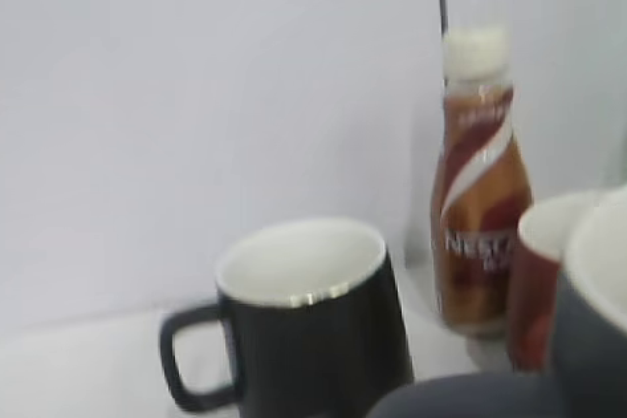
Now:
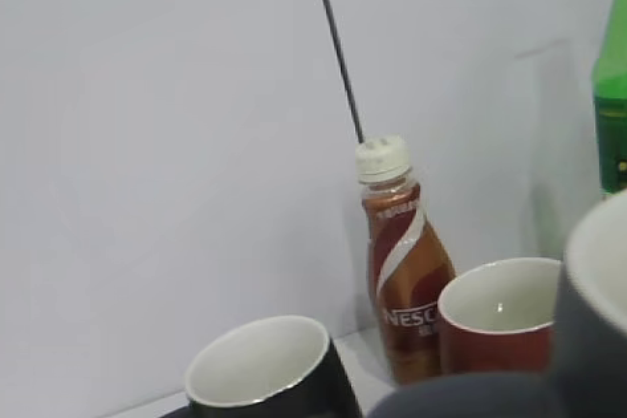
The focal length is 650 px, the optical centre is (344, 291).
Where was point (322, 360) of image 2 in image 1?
[375, 272]
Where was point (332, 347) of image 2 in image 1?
[387, 259]
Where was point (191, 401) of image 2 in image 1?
[221, 293]
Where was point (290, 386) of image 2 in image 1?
[335, 296]
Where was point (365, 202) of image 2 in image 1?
[446, 100]
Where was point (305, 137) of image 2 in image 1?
[383, 27]
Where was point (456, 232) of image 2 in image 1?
[533, 166]
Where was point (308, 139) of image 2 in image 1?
[385, 31]
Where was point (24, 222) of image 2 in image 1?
[59, 81]
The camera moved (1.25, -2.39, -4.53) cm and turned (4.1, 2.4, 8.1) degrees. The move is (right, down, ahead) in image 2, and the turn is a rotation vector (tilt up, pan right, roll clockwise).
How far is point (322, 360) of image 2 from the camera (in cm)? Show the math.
In image 1: (375, 272)
Lens distortion: small
Without the rotation = (375, 272) rotated by (-4.1, -2.4, -8.1) degrees = (348, 316)
Shift in y = 316 - 360 = -44 px
Pixels from centre = 316 - 291 = 25 px
Depth = (focal length × move down - pixels from centre × move ahead) / shift = (650 × (-2.39) - 25 × (-4.53)) / (-44) = (-1553.5 - (-113.25)) / (-44) = -1440.25 / (-44) = 32.7 cm
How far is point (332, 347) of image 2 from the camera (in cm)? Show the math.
In image 1: (387, 259)
Lens distortion: small
Without the rotation = (387, 259) rotated by (-4.1, -2.4, -8.1) degrees = (358, 302)
Shift in y = 302 - 347 = -45 px
Pixels from centre = 302 - 291 = 11 px
Depth = (focal length × move down - pixels from centre × move ahead) / shift = (650 × (-2.39) - 11 × (-4.53)) / (-45) = (-1553.5 - (-49.83)) / (-45) = -1503.67 / (-45) = 33.4 cm
